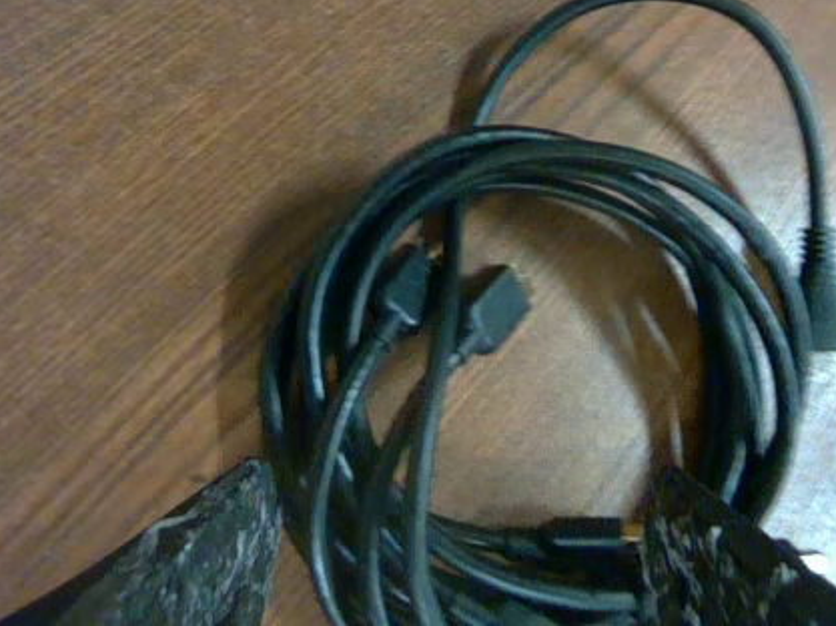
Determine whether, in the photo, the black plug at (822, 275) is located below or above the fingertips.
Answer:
above
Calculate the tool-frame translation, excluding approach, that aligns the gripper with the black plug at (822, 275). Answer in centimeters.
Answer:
11.1 cm right, 2.1 cm down
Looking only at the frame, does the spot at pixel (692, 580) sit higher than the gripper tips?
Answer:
no
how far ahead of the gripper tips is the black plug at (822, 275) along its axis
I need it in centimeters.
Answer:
approximately 11.4 cm
